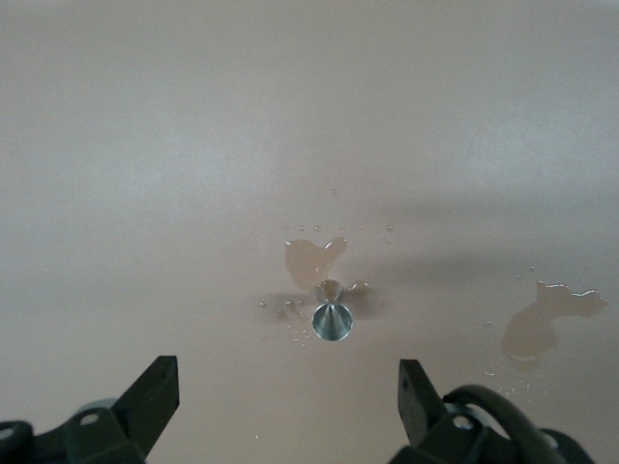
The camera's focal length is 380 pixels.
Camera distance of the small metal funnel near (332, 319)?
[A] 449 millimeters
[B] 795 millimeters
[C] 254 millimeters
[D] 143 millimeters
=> A
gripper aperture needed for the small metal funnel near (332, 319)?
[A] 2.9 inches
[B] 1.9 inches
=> B
